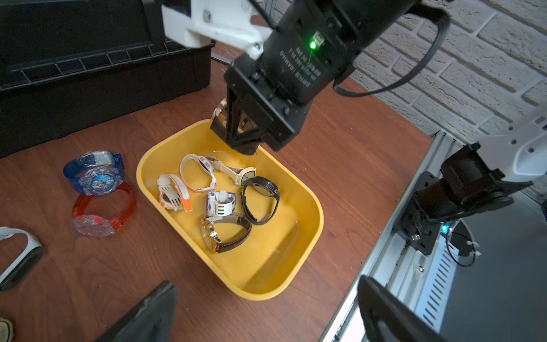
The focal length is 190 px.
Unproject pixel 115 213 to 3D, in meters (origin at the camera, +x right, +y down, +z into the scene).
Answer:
(-0.219, 0.053, 0.269)

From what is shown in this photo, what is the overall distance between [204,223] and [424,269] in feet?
1.231

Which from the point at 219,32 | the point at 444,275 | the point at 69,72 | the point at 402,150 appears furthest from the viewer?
the point at 402,150

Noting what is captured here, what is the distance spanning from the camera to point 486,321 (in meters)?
0.308

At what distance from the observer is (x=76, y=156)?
11.67 inches

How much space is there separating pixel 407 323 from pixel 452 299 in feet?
1.271

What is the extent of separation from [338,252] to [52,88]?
46.0 centimetres

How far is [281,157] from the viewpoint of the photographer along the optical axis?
38.5cm

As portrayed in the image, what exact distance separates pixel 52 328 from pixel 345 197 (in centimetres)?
42.9

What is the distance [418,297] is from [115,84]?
0.571 m

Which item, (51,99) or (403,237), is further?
(403,237)

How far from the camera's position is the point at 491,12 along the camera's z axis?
16.11 inches

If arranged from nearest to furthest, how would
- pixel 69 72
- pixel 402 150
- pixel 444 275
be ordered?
pixel 69 72, pixel 444 275, pixel 402 150

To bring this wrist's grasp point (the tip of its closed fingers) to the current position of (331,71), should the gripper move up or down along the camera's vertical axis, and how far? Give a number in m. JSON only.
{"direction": "up", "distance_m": 0.123}

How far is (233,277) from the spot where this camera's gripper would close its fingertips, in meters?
0.192

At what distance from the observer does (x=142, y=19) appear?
0.869 ft

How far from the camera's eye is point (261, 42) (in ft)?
0.505

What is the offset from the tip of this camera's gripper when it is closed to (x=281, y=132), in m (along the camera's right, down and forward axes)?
(0.009, -0.082, 0.066)

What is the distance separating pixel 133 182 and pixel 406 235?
47.5 centimetres

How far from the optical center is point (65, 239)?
9.56 inches

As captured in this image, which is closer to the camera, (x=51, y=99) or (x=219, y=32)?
(x=219, y=32)

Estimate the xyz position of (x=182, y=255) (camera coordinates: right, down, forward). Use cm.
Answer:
(-12.1, 10.6, 26.2)

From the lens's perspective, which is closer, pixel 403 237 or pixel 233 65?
pixel 233 65

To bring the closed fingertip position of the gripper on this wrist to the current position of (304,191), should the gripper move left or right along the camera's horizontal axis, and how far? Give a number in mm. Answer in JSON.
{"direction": "right", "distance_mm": 51}

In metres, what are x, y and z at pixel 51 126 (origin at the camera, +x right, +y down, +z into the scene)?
(-0.324, -0.065, 0.282)

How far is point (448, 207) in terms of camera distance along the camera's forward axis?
33.9 cm

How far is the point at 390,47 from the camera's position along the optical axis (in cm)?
54.8
